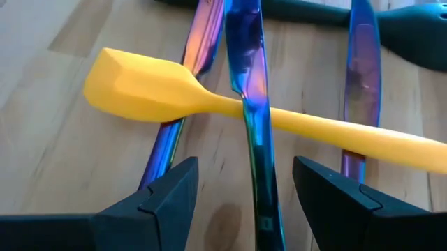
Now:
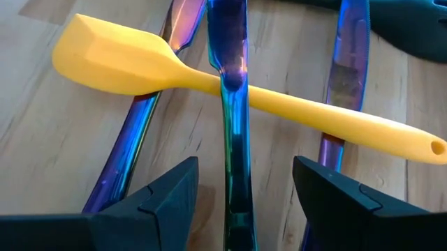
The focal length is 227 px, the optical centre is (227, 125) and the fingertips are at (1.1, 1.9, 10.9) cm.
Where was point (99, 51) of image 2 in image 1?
[126, 82]
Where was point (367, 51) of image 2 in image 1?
[379, 66]
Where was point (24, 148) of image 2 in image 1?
[58, 175]
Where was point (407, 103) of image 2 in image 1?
[422, 115]
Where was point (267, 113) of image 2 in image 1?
[286, 133]
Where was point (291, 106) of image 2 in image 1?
[308, 124]
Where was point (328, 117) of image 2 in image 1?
[344, 133]
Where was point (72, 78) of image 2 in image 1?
[102, 108]
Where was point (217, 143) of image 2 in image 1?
[241, 162]
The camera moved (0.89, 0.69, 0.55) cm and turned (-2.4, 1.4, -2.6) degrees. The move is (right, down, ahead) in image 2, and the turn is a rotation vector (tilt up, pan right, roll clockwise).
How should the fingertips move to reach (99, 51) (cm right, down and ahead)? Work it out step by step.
Same point in image 1: (126, 82)
Lens distortion: small
With the camera's turn undone = (126, 82) rotated by (2.4, -1.4, 2.6) degrees = (121, 67)
Parallax in x = 121 - 99 = 22 px
Pixels from centre = 121 - 227 = -106 px
Depth = (focal length × move right - pixels from centre × move ahead) / parallax = (227 × 0.89 - (-106) × 0.55) / 22 = (202.03 - (-58.3)) / 22 = 260.33 / 22 = 11.8 cm
Right of the camera = (x - centre x) × depth / focal length = (99 - 227) × 11.8 / 227 = -6.7 cm
Down from the camera = (y - centre y) × depth / focal length = (51 - 125) × 11.8 / 227 = -3.8 cm
From the fingertips = (right, down, depth) - fingertips = (-6.7, -3.8, 11.8) - (1.1, 1.9, 10.9) = (-7.8, -5.7, 0.9) cm
Is that point where the fingertips would close? no
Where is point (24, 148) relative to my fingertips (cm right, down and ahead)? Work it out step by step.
Same point in image 1: (58, 175)
Lens distortion: small
With the camera's turn undone = (58, 175) rotated by (2.4, -1.4, 2.6) degrees = (49, 158)
Parallax in x = 49 - 24 = 25 px
Pixels from centre = 49 - 227 = -178 px
Depth = (focal length × move right - pixels from centre × move ahead) / parallax = (227 × 0.89 - (-178) × 0.55) / 25 = (202.03 - (-97.9)) / 25 = 299.93 / 25 = 12.0 cm
Right of the camera ≈ -10.9 cm
Down from the camera ≈ 1.2 cm
From the fingertips = (right, down, depth) - fingertips = (-10.9, 1.2, 12.0) - (1.1, 1.9, 10.9) = (-12.0, -0.7, 1.1) cm
Is that point where the fingertips would close? no
